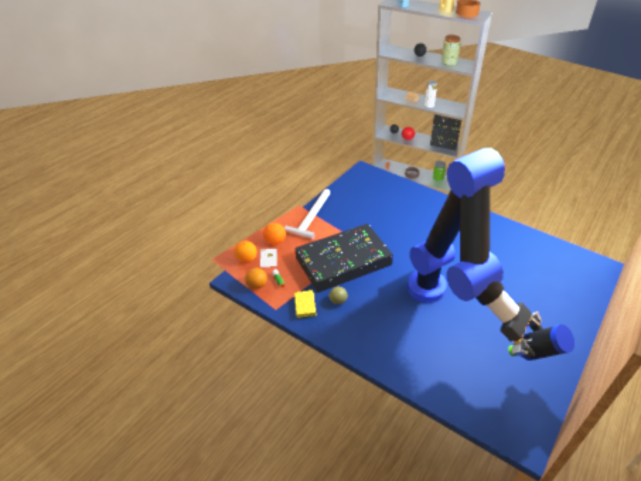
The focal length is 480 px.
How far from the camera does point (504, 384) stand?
1281mm

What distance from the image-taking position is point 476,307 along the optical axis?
148.6 cm

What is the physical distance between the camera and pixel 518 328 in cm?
113.8

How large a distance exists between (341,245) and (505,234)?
62.3 centimetres

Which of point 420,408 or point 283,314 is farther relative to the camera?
point 283,314

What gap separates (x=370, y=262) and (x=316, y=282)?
0.633 feet

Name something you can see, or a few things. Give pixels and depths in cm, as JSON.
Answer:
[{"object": "box", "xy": [343, 256], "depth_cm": 160.7}, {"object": "bottle", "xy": [548, 343], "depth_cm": 111.0}, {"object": "sponge", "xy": [304, 304], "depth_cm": 149.7}, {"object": "hammer", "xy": [307, 219], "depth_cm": 180.0}]

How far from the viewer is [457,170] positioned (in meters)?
1.13

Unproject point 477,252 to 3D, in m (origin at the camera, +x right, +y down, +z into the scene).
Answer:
(0.377, 0.029, 1.124)

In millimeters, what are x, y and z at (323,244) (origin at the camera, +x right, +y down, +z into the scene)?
(11, 13, 1658)

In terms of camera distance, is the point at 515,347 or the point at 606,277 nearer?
the point at 515,347

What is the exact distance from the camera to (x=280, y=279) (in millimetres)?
1588

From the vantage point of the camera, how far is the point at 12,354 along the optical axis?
8.067ft

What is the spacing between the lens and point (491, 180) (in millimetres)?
1119

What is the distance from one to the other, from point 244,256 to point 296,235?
0.22 meters

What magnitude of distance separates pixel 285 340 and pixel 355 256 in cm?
98.6

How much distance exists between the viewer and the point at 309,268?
5.168 feet
